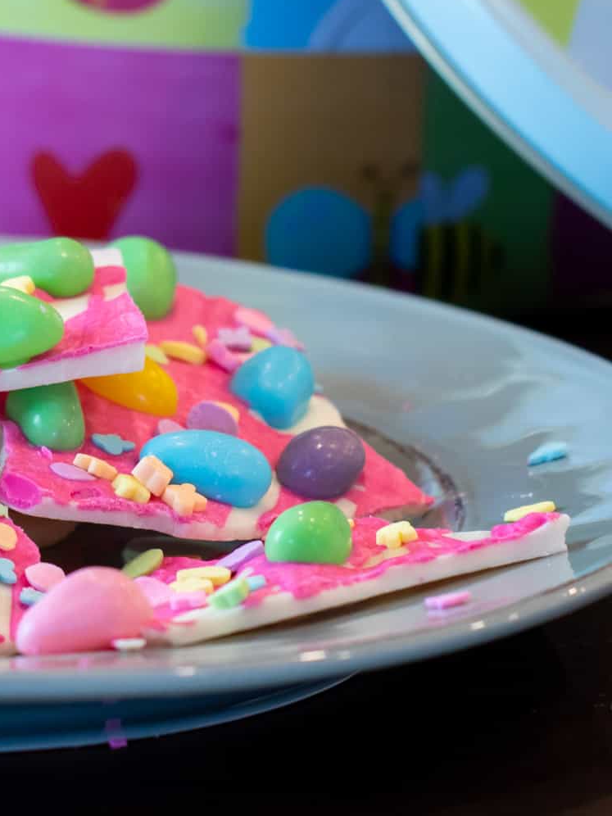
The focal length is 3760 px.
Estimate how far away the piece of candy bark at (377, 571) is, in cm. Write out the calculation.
Opposite edges: (152, 606), (568, 526)
Actual size ≈ 6.2 cm
Size in pixels = √((568 - 152)² + (606 - 526)²) = 424 px
Distance from the camera = focal length × actual size / size in pixels = 3760 × 6.2 / 424 = 55.0 cm
